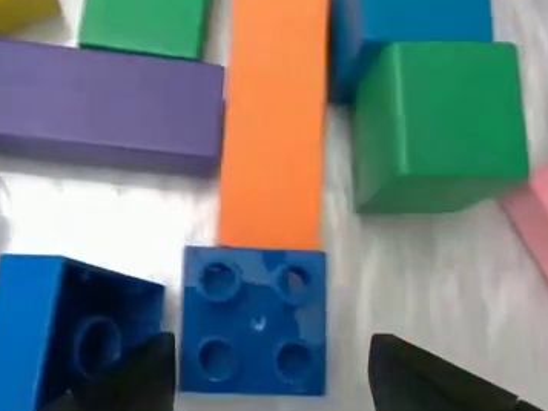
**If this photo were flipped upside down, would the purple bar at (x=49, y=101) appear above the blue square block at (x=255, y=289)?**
No.

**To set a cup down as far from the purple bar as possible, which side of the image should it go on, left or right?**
Right.

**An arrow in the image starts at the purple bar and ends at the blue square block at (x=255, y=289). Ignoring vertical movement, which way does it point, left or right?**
Right.

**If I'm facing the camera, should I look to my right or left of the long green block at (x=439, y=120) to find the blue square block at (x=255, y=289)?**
Right.

